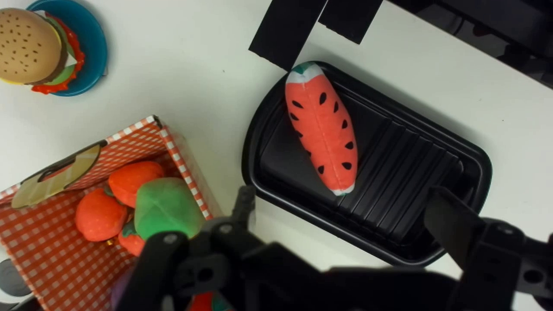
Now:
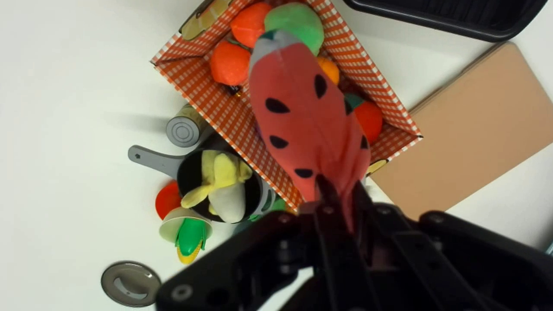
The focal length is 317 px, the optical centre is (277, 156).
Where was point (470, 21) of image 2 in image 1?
[381, 234]
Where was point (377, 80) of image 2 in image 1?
hidden
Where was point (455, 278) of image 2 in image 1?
on the gripper
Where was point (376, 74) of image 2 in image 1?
hidden
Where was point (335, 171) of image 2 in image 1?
moved
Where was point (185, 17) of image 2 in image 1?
[76, 145]
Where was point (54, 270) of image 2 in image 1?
out of view
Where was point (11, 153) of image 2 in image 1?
out of view
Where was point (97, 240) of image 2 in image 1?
out of view
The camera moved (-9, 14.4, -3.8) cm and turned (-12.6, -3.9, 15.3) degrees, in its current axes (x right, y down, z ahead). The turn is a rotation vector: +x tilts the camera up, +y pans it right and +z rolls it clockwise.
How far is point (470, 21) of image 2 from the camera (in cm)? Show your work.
Same point in image 1: (381, 234)
Lens distortion: small
Without the rotation = (381, 234) rotated by (12.6, 3.9, -15.3) degrees = (411, 132)
Disparity in y = 132 - 21 = 111 px
Pixels from centre = 132 - 156 = -24 px
Depth = (focal length × move down - pixels from centre × move ahead) / disparity = (317 × 14.4 - (-24) × (-3.8)) / 111 = (4564.8 - 91.2) / 111 = 4473.6 / 111 = 40.3 cm
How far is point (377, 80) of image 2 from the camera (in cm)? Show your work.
Same point in image 1: hidden, so can't triangulate
Depth by eye ≈ 34.3 cm
